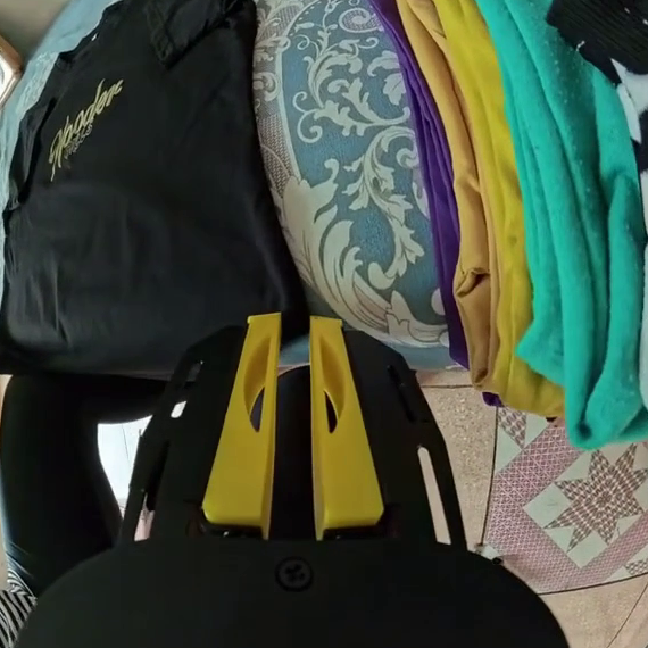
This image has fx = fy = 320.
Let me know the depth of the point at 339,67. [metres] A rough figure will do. 0.20
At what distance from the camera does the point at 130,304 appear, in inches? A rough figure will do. 10
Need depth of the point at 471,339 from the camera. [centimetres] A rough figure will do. 15
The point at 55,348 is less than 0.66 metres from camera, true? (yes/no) Yes
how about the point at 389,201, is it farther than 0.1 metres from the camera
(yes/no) Yes
